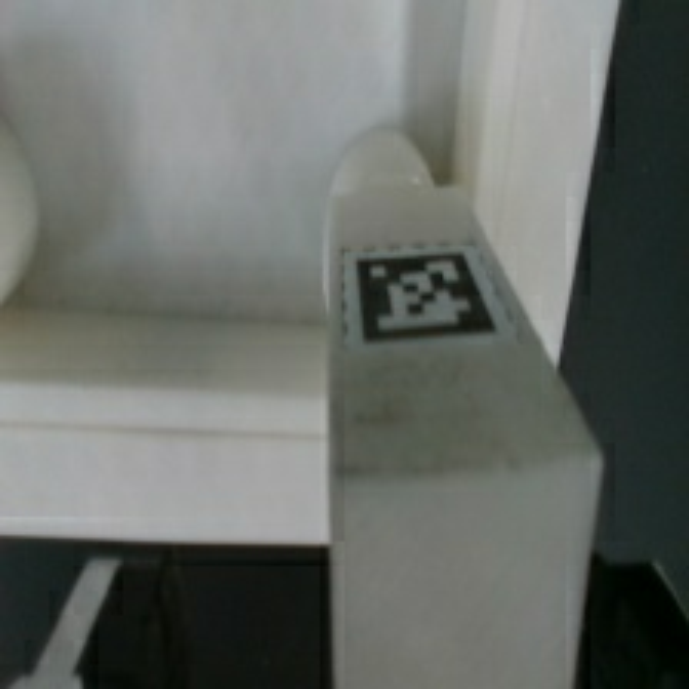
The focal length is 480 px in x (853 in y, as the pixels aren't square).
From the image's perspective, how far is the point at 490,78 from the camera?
110 millimetres

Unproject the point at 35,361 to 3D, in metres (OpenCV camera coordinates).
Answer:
(-0.084, 0.003, 0.131)

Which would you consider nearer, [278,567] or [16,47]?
[16,47]

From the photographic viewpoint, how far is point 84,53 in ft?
0.422

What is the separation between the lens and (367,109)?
0.447 ft

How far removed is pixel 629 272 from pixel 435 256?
9.7 cm

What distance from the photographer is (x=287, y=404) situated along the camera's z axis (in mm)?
130

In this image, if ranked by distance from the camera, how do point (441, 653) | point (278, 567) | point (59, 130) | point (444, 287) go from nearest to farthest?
1. point (441, 653)
2. point (444, 287)
3. point (59, 130)
4. point (278, 567)

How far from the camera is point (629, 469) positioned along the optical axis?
17.6cm

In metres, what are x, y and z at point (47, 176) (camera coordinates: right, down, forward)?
(-0.084, -0.025, 0.136)

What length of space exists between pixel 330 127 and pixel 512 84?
50 millimetres

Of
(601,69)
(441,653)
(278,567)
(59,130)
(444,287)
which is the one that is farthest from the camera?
(278,567)

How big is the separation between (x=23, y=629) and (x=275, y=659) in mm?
93

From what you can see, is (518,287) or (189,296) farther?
(189,296)

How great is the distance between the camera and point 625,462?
17.5 centimetres

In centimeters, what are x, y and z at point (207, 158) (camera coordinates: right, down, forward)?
(-4.0, -2.9, 13.7)

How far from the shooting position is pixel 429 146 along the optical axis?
0.458ft

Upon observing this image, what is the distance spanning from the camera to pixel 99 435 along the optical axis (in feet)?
0.427

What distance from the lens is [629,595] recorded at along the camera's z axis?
0.245 feet

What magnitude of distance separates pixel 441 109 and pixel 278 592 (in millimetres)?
113

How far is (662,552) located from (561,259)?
0.357 ft

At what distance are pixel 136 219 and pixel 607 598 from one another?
127 mm

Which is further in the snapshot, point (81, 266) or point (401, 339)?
point (81, 266)
